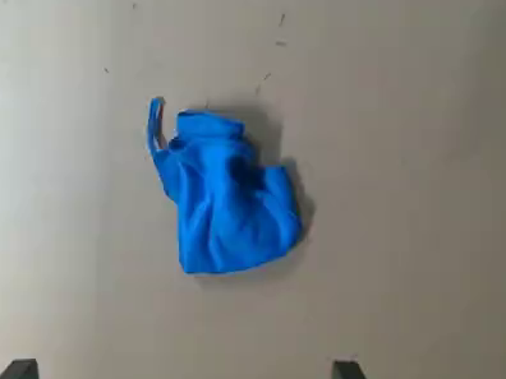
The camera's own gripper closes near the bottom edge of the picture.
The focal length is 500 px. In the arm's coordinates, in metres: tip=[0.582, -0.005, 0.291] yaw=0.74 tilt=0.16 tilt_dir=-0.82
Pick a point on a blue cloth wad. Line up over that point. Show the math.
Blue cloth wad: at (226, 209)
Where the gripper would land: (206, 174)
Error right in the picture ~ 0.016 m
Error up in the picture ~ -0.028 m
Picture right, in the arm's axes = (cos(yaw), sin(yaw)) = (cos(0.74), sin(0.74)) = (0.738, 0.674)
Picture up, in the arm's axes = (-sin(yaw), cos(yaw)) = (-0.674, 0.738)
Move = error right * picture right + error up * picture up = 0.016 * (0.738, 0.674) + (-0.028) * (-0.674, 0.738) = (0.031, -0.010) m
Target = tip + move = (0.582, -0.005) + (0.031, -0.010) = (0.613, -0.015) m
Length of the move = sqrt(0.031**2 + (-0.010)**2) = 0.033 m
Lined up to begin with (within 0.02 m)? 0.033 >= 0.02, so no
